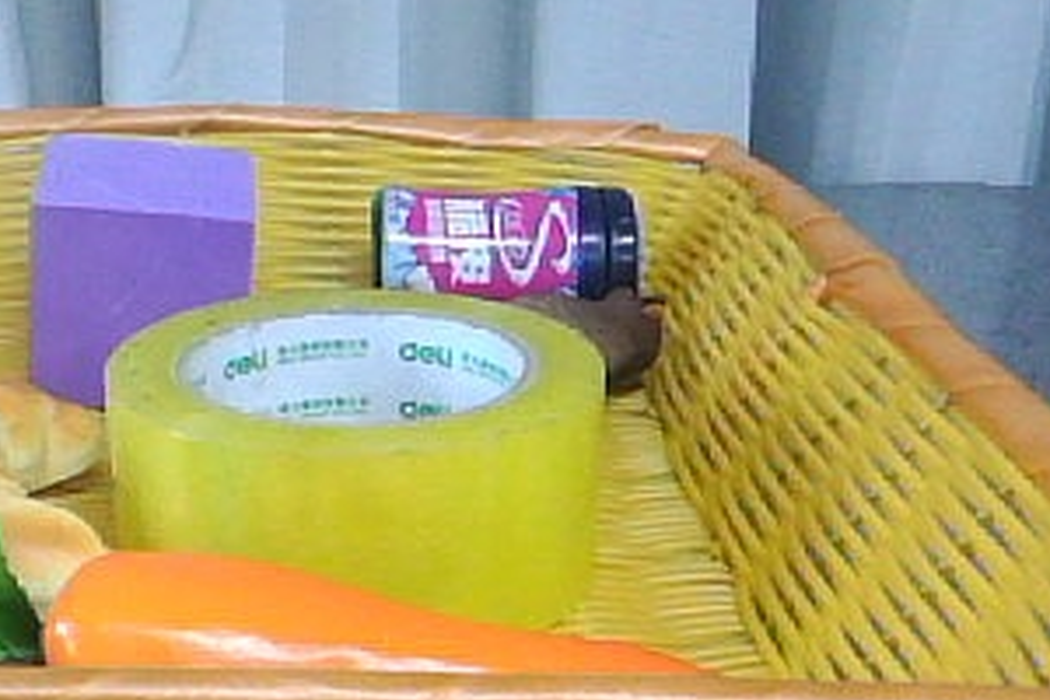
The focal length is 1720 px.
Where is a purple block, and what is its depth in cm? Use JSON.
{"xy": [145, 222], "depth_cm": 45.7}
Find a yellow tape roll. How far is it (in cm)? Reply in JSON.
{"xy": [397, 442], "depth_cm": 33.4}
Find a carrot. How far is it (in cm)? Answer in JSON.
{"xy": [131, 607], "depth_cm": 29.9}
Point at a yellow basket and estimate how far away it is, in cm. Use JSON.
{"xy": [964, 635], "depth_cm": 29.6}
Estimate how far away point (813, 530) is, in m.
0.365
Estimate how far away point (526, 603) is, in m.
0.356
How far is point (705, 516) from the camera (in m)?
0.420
